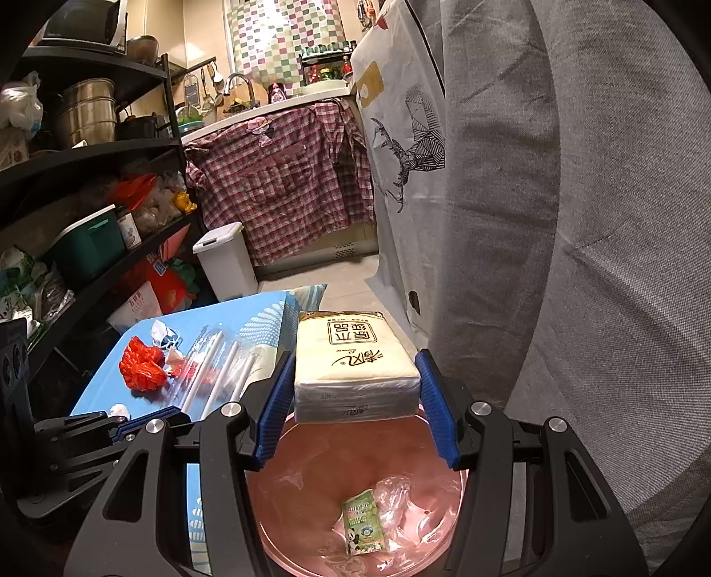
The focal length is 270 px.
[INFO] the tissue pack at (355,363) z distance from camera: 0.112 meters
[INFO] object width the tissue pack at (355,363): 0.050 meters
